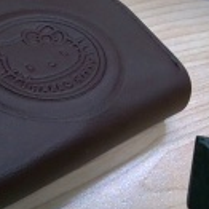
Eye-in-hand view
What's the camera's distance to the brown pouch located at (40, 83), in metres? 0.13 m
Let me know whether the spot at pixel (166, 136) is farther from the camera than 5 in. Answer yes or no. yes
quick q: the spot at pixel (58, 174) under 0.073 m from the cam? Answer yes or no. no
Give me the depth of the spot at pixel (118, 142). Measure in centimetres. 14 cm
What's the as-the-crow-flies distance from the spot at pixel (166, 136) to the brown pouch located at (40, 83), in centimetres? 7 cm
